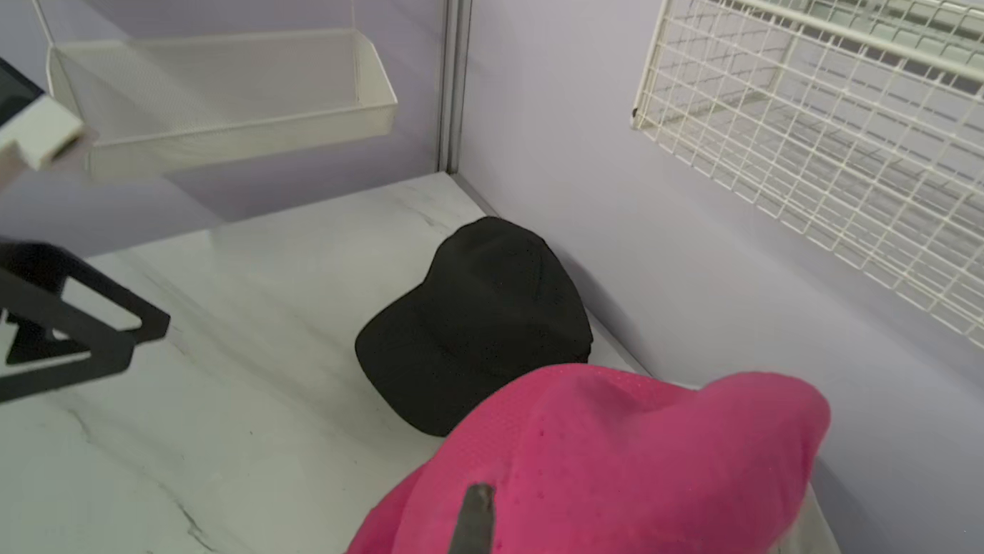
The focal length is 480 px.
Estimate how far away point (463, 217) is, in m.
0.744
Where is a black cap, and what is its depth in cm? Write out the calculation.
Location: (490, 320)
Opposite edges: (367, 376), (565, 272)
Size in the image = √((565 - 367)² + (376 - 272)²) = 224 px
Actual size ≈ 22.0 cm
Depth = focal length × actual size / size in the image = 480 × 22.0 / 224 = 47.1 cm
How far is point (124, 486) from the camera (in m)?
0.400
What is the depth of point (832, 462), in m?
0.416
